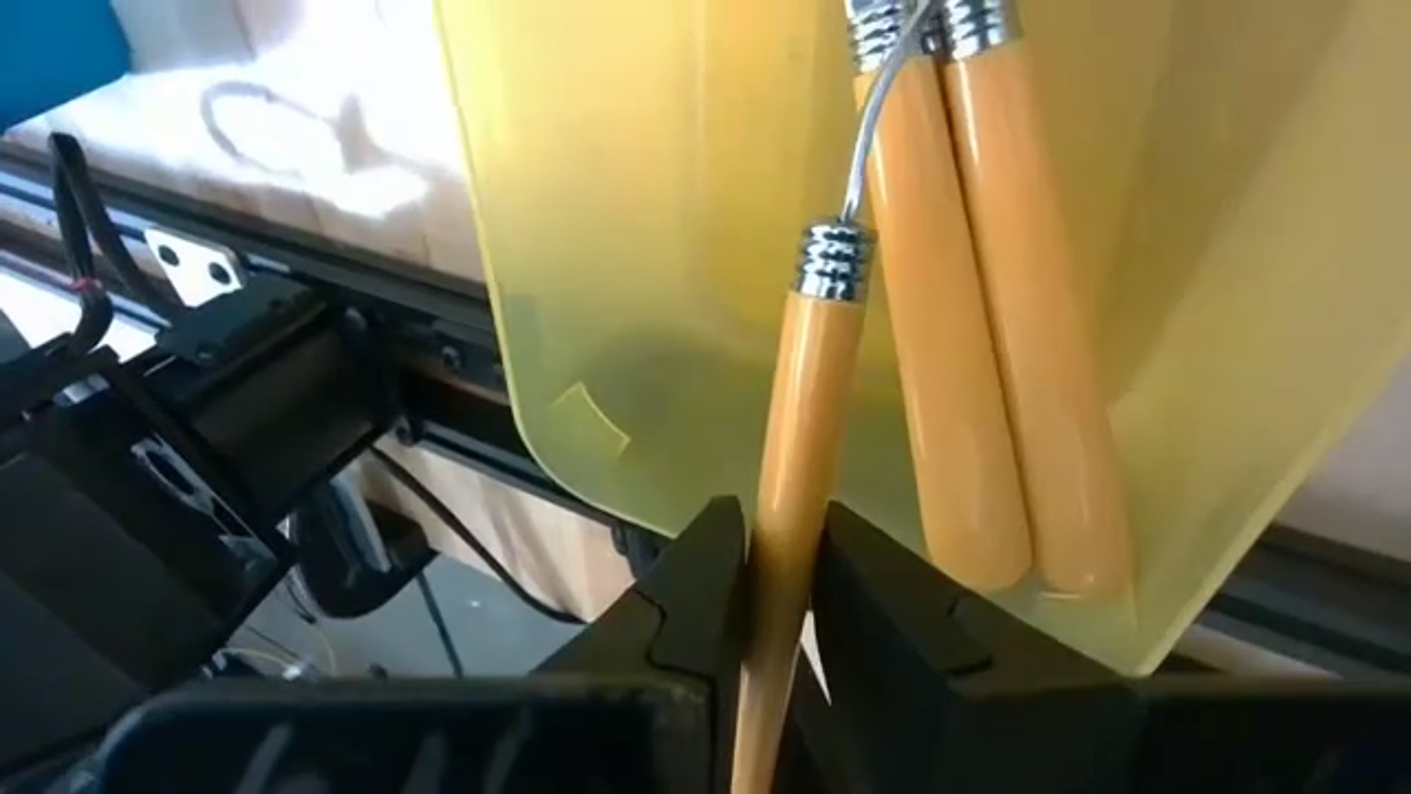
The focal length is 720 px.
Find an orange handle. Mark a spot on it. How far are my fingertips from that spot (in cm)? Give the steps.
Where the fingertips would meet: at (777, 528), depth ≈ 11.0 cm
Orange handle: at (953, 395), depth ≈ 12.3 cm
Forward = object depth - fingertip depth = 12.3 - 11.0 = 1.3 cm
Right of the fingertips ≈ 3.1 cm
Down from the fingertips ≈ -2.0 cm
Distance = sqrt(forward^2 + right^2 + down^2) = sqrt(1.3^2 + 3.1^2 + (-2.0)^2) = 3.9 cm
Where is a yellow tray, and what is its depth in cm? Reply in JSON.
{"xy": [658, 111], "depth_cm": 16.6}
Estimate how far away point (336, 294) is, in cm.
23.7
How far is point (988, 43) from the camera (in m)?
0.10
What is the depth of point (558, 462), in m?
0.16
